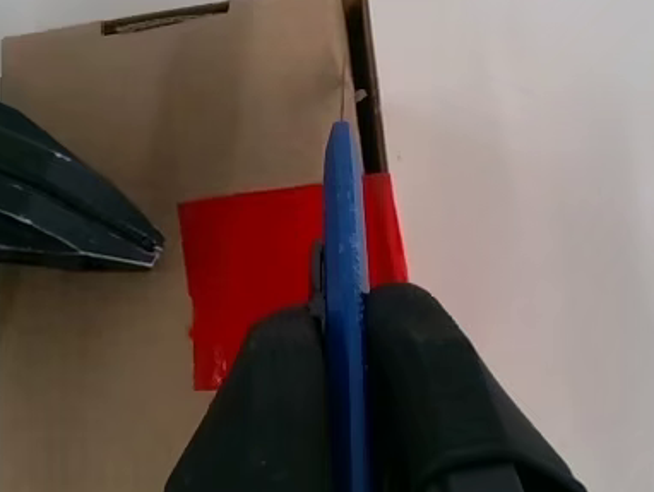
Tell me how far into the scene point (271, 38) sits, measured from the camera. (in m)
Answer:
~0.166 meters
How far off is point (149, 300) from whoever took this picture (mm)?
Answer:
~147 millimeters
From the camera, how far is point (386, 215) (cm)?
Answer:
~14.9 centimeters
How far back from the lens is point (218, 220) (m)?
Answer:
~0.152 meters
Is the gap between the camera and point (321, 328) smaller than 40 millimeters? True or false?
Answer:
false
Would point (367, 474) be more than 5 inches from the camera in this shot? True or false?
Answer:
false
